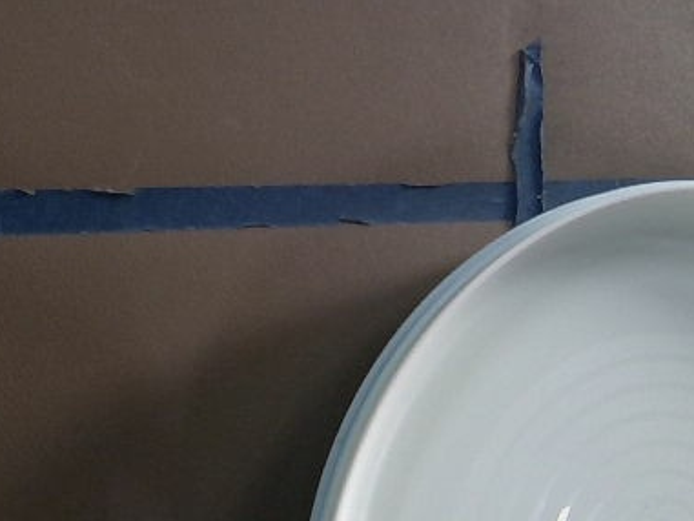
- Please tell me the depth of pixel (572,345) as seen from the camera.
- 20.7cm
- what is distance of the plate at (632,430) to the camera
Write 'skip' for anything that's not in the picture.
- 21.5cm
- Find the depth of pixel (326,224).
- 20.3cm
